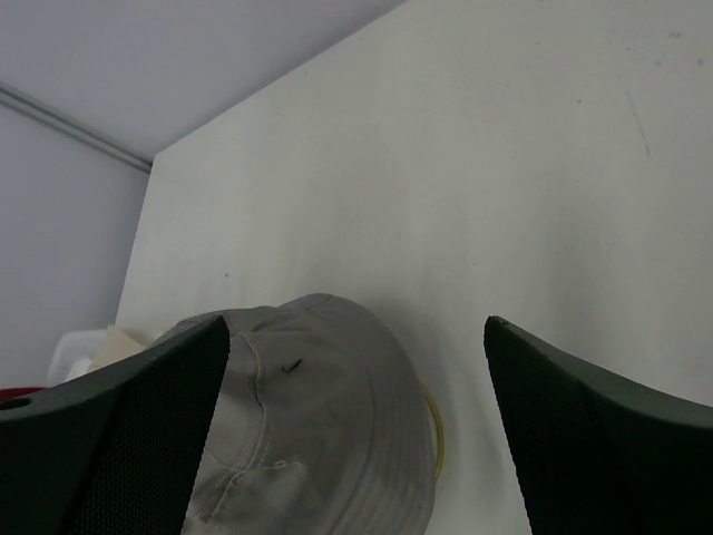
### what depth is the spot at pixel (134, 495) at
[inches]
I'd estimate 3.5 in.

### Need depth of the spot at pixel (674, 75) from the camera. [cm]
About 35.4 cm from the camera.

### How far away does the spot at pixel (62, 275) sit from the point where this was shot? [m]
0.818 m, roughly.

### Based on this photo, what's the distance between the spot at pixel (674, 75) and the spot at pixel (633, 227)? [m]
The distance is about 0.135 m.

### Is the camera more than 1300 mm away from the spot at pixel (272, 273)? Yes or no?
No.

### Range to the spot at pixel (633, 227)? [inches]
Maybe 13.4 in.

